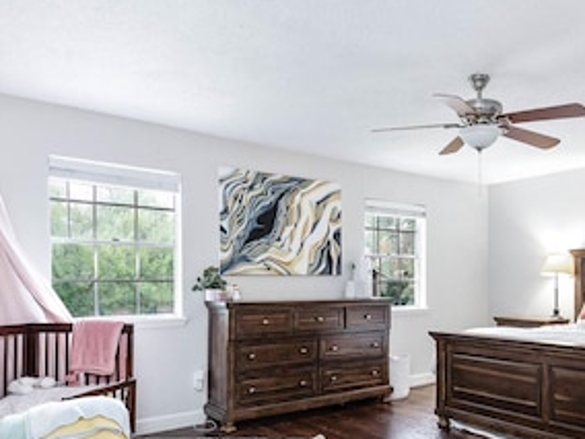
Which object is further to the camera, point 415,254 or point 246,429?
point 415,254

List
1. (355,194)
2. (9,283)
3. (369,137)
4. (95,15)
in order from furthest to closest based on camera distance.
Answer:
(355,194) > (369,137) > (9,283) > (95,15)

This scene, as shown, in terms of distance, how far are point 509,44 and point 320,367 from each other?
3200mm

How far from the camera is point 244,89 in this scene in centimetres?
396

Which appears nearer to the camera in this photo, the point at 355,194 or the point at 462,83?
the point at 462,83

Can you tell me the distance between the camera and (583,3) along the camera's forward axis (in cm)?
247

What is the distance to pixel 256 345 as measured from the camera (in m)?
4.69

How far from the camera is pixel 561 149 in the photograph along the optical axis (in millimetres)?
4978

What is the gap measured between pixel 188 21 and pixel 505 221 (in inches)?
193

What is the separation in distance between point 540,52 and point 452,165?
2.91 meters

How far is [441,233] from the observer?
6.57 m

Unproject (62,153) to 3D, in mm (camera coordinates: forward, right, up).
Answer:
(4587, -1599, 450)

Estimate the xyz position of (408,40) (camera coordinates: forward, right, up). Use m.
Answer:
(3.00, 0.64, 0.95)

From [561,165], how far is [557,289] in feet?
4.57

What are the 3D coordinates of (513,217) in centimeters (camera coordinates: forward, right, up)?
(652, 276, 3)

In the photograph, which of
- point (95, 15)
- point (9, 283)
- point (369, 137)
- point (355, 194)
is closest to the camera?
point (95, 15)

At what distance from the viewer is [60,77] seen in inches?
157

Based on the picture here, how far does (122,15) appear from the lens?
9.94ft

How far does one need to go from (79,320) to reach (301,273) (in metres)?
2.11

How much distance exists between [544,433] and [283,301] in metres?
2.36

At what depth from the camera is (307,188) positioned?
222 inches

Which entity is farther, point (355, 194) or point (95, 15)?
point (355, 194)

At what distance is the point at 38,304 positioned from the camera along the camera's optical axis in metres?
3.98
